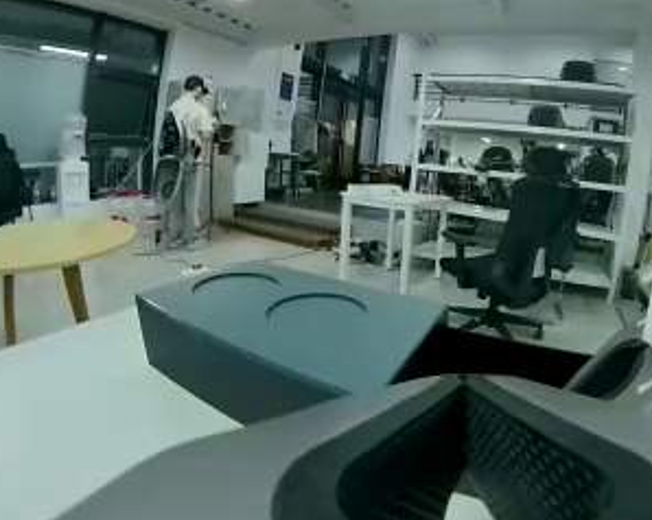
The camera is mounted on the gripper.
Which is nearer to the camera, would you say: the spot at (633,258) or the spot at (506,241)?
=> spot at (506,241)
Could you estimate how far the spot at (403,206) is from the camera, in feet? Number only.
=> 6.8
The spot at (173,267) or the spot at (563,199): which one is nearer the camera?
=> spot at (563,199)
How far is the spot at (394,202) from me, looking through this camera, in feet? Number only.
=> 7.0
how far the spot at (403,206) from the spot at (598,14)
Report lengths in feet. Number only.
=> 9.2
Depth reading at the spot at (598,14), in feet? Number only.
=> 6.1
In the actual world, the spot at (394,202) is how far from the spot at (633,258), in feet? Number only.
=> 7.6
